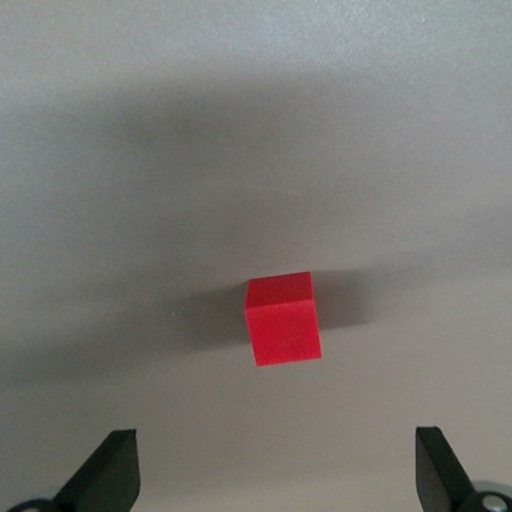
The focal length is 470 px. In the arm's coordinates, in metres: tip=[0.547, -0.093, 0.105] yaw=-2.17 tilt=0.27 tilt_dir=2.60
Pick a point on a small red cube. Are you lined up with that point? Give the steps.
Small red cube: at (283, 324)
Spot straight below the gripper: (282, 325)
Offset right in the image ≈ 0.001 m
Offset up in the image ≈ 0.001 m
Image right, in the arm's axes = (cos(yaw), sin(yaw)) = (cos(-2.17), sin(-2.17)) = (-0.564, -0.826)
Image up, in the arm's axes = (-sin(yaw), cos(yaw)) = (0.826, -0.564)
Move = offset right * image right + offset up * image up = 0.001 * (-0.564, -0.826) + 0.001 * (0.826, -0.564) = (0.000, -0.001) m
New position = tip + move = (0.547, -0.093) + (0.000, -0.001) = (0.547, -0.094) m
Length of the move = sqrt(0.000^2 + (-0.001)^2) = 0.001 m
Lined up (within 0.02 m)? 0.001 < 0.02, so yes
